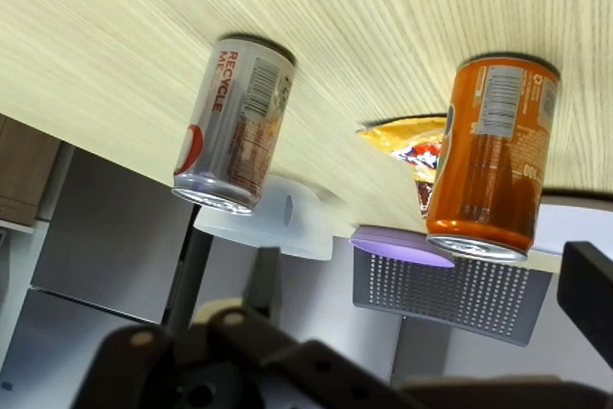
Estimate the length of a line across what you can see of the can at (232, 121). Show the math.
Physical size ≈ 5.0 cm
Edge pixels: (193, 110), (277, 135)
Size in pixels = √((277 − 193)² + (135 − 110)²) = 88 px
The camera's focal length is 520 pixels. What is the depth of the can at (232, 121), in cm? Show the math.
Depth = focal length × physical size / size in pixels = 520 × 5.0 / 88 = 29.5 cm
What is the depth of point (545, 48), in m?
0.241
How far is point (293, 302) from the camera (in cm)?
191.7
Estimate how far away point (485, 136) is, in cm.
25.2
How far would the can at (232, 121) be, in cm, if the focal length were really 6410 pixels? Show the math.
Depth = focal length × physical size / size in pixels = 6410 × 5.0 / 88 = 364.2 cm
